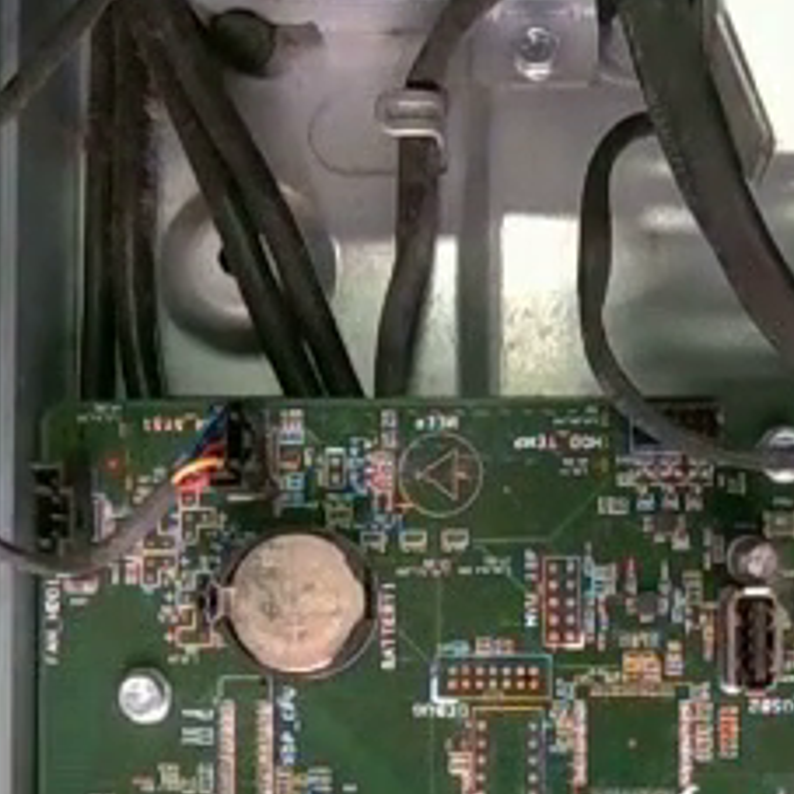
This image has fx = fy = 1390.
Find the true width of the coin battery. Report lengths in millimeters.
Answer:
22mm
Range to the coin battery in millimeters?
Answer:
199mm
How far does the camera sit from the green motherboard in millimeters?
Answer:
204mm
